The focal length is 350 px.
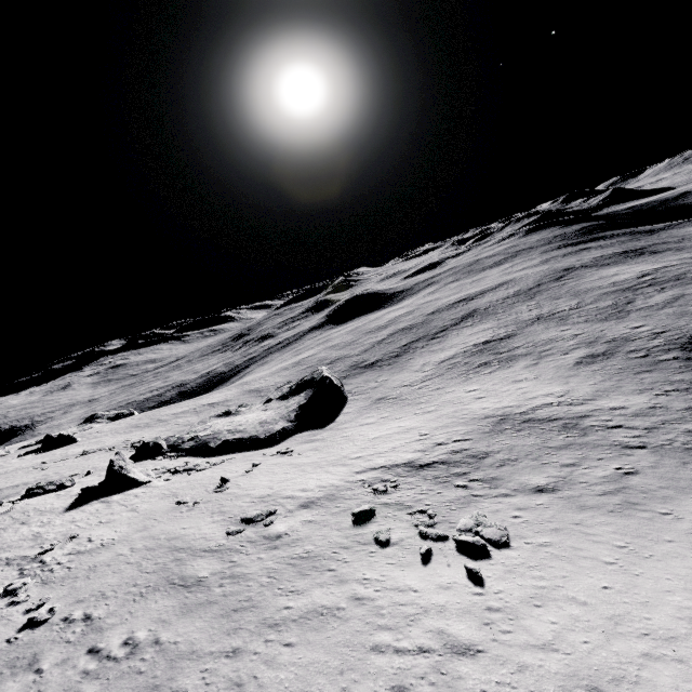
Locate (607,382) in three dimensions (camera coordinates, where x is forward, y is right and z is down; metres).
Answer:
(28.78, 21.72, 3.01)

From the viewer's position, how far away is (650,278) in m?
51.3

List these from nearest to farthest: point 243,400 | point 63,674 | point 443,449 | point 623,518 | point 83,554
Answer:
point 63,674 < point 623,518 < point 83,554 < point 443,449 < point 243,400

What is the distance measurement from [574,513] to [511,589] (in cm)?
600

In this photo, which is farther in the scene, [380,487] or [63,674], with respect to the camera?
[380,487]

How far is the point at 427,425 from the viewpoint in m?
30.1

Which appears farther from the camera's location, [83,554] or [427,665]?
[83,554]

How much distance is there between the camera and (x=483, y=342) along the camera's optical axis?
5338 centimetres

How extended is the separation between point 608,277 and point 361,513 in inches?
2555

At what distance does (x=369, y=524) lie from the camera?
17281 millimetres

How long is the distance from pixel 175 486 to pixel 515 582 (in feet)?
81.3

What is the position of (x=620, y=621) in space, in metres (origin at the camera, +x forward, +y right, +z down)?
(10.09, 7.99, 8.02)

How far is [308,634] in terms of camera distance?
11.3m

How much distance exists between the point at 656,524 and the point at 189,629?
18373 millimetres

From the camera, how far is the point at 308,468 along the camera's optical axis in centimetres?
2675

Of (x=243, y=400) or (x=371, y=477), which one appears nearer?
(x=371, y=477)

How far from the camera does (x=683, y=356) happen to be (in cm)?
2925

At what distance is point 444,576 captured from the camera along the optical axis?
12883 mm

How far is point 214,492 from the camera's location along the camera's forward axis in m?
24.5

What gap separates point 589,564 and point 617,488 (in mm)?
5958

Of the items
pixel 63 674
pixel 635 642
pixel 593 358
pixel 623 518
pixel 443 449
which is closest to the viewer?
pixel 635 642

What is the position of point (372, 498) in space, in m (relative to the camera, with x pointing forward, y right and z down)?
(19.92, 1.53, 8.81)

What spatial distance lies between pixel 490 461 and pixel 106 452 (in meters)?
51.2
